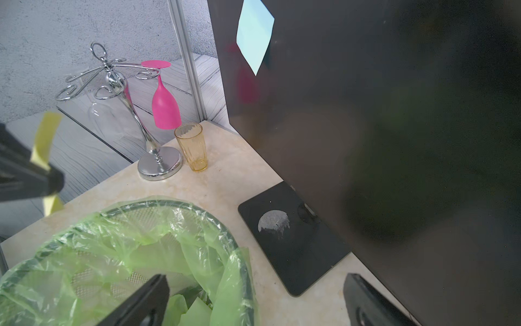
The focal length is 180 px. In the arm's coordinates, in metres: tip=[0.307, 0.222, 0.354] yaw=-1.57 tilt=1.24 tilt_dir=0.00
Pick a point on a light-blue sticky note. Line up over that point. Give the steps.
Light-blue sticky note: pixel (256, 19)
Spot straight below the gripper: (259, 308)
Error right in the image ≈ -0.004 m
Error up in the image ≈ 0.264 m
Image right, in the arm's axes = (cos(yaw), sin(yaw)) = (cos(-1.57), sin(-1.57)) = (0.001, -1.000)
Image up, in the arm's axes = (-sin(yaw), cos(yaw)) = (1.000, 0.001)
Move = error right × image right + error up × image up = -0.004 × (0.001, -1.000) + 0.264 × (1.000, 0.001) = (0.264, 0.004) m
New position = tip + move = (0.307, 0.222) + (0.264, 0.004) = (0.571, 0.226) m
Length of the move = √(0.264² + 0.004²) = 0.264 m
Lined up before moving (within 0.02 m)? 0.264 ≥ 0.02, so no
